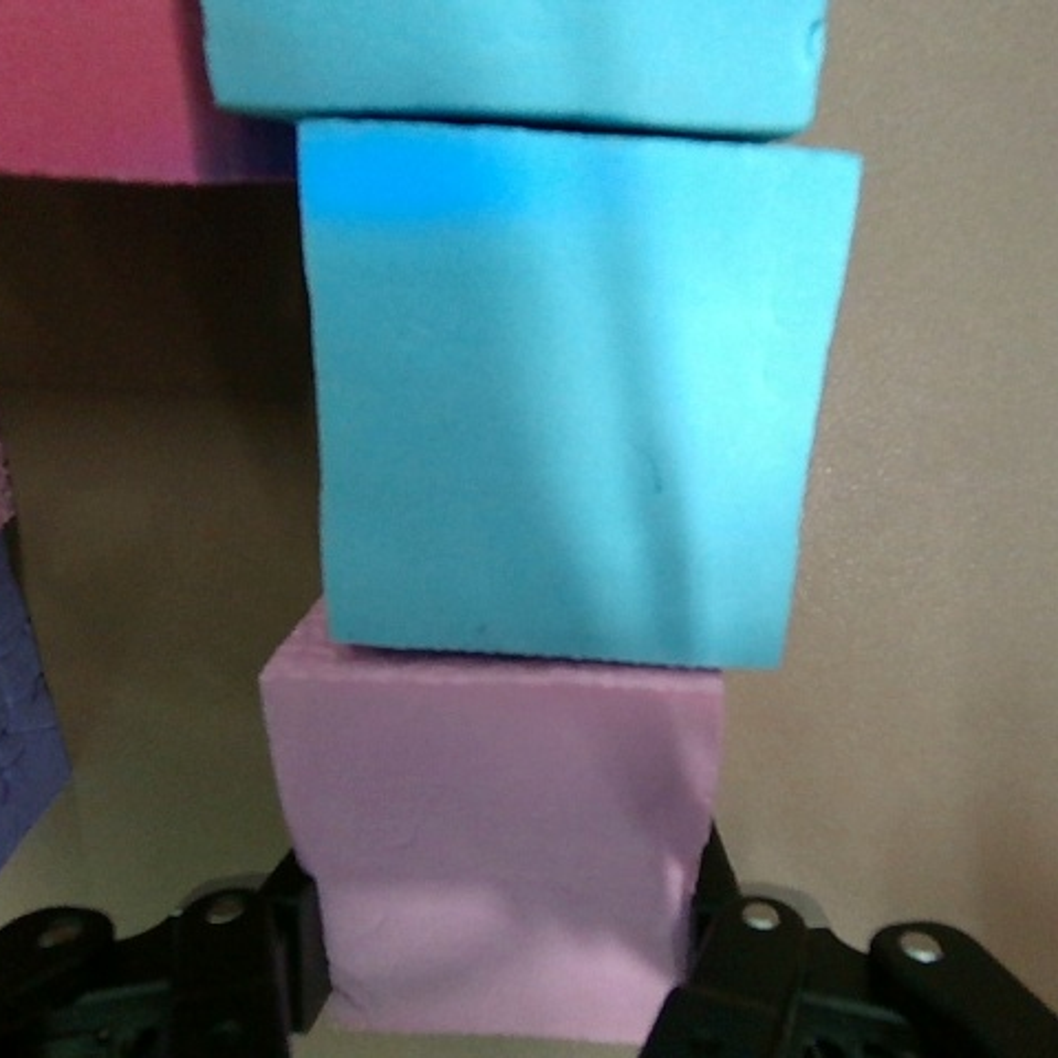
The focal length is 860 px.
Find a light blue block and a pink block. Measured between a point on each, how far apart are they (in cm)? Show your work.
Light blue block: at (574, 329), depth ≈ 9.3 cm
Pink block: at (494, 814), depth ≈ 11.7 cm
Difference in the image plane ≈ 6.1 cm
Depth difference = 11.7 - 9.3 = 2.4 cm
Distance = sqrt(difference in the image plane^2 + depth difference^2) = sqrt(6.1^2 + 2.4^2) = 6.6 cm
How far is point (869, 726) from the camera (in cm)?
17.8
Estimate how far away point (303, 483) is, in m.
0.162
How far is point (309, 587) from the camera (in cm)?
17.0
